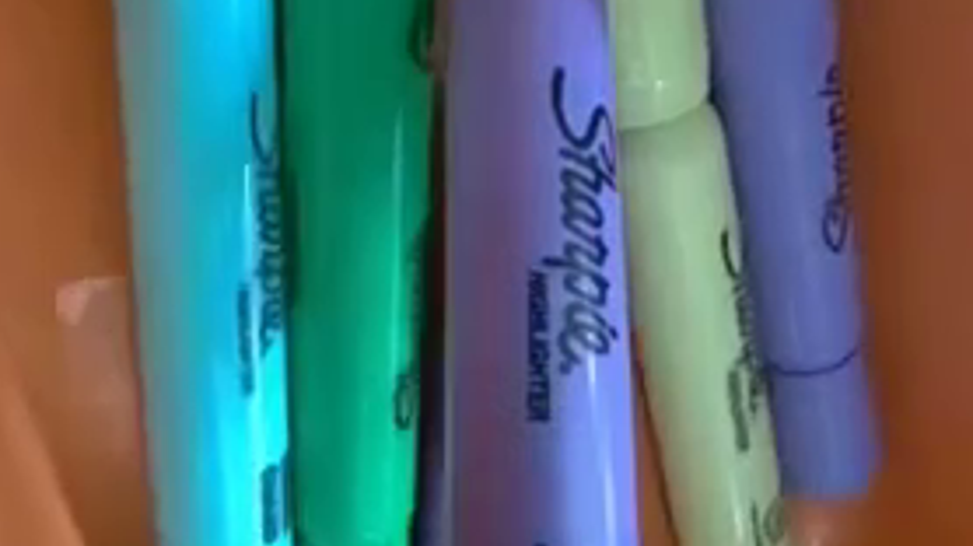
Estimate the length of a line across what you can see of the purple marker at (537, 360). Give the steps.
Physical size ≈ 1.6 cm
Opposite edges: (444, 363), (629, 359)
Size in pixels = √((629 − 444)² + (363 − 359)²) = 185 px
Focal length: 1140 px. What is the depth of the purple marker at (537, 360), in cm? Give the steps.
Depth = focal length × physical size ÷ size in pixels = 1140 × 1.6 ÷ 185 = 9.9 cm
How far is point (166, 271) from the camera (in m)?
0.124
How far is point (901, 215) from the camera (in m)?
0.159
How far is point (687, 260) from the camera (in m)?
0.155
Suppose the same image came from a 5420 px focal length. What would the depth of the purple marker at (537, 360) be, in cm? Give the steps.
Depth = focal length × physical size ÷ size in pixels = 5420 × 1.6 ÷ 185 = 46.9 cm
